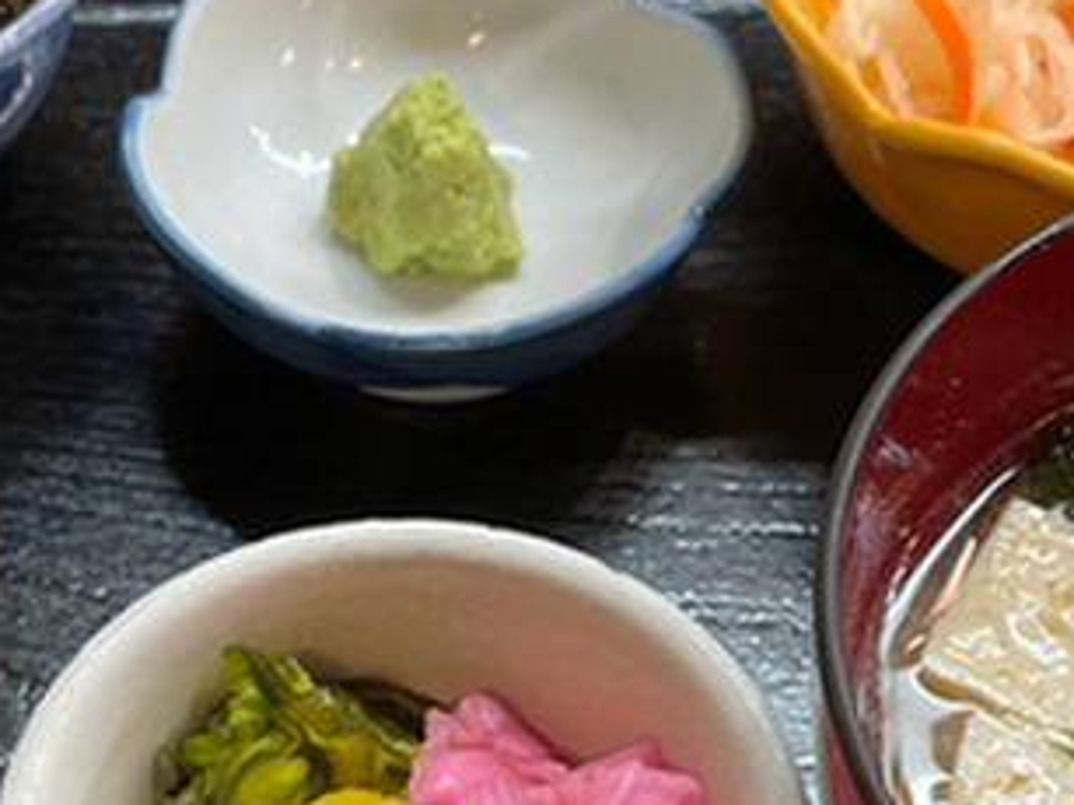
Compute the depth of the white ceramic bowl at pixel (435,649) in camera coordinates.
A) 116.5 cm
B) 31.8 cm
C) 60.9 cm
D) 222.7 cm
B) 31.8 cm
